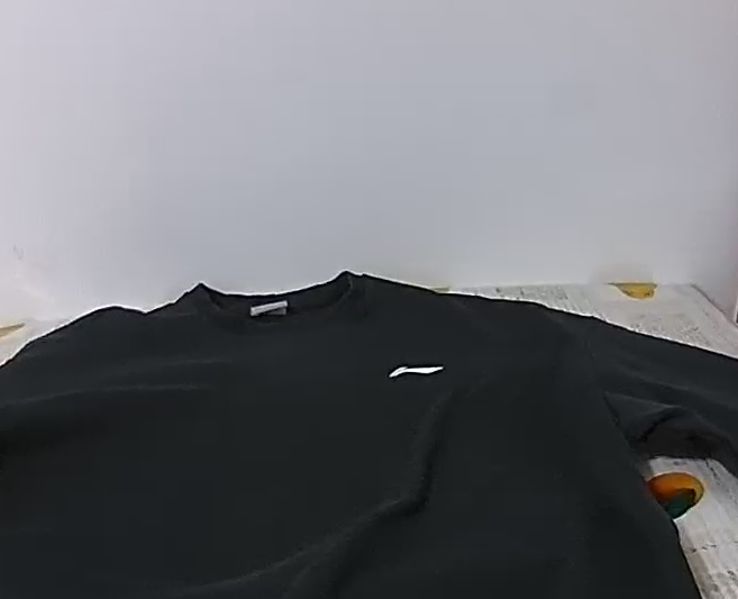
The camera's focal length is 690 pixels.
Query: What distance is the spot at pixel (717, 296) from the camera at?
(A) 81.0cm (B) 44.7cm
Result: (A) 81.0cm
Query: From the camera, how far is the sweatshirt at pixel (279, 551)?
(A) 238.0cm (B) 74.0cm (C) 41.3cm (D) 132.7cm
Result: (C) 41.3cm
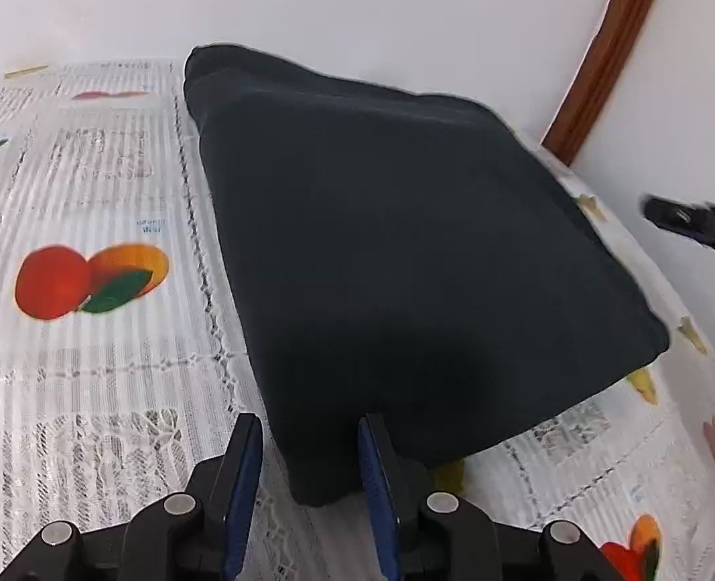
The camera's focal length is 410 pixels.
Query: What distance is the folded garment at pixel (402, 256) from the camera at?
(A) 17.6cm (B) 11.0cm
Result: (A) 17.6cm
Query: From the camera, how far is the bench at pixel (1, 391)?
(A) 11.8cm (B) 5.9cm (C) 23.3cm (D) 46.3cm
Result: (A) 11.8cm
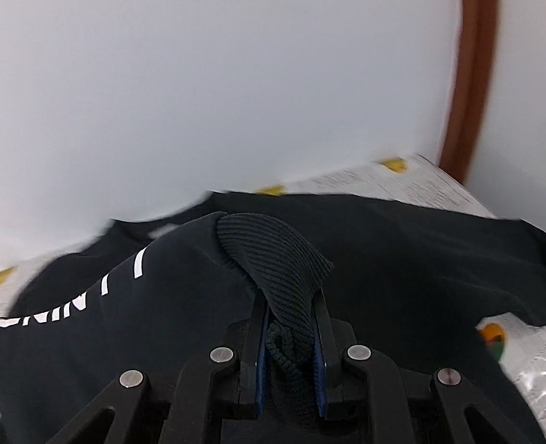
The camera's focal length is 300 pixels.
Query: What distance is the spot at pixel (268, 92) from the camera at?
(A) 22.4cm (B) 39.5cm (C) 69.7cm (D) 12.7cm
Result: (B) 39.5cm
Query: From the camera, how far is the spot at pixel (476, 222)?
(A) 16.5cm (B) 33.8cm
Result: (B) 33.8cm
